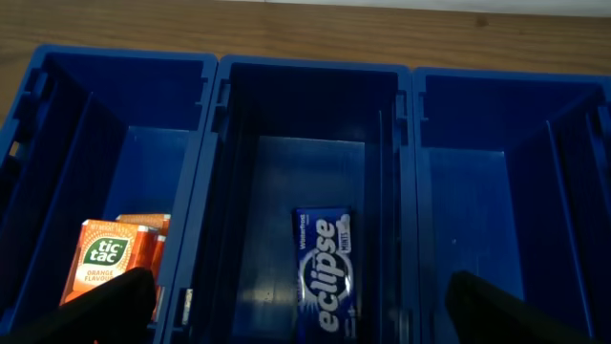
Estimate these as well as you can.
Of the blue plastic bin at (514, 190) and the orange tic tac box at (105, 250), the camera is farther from the blue plastic bin.
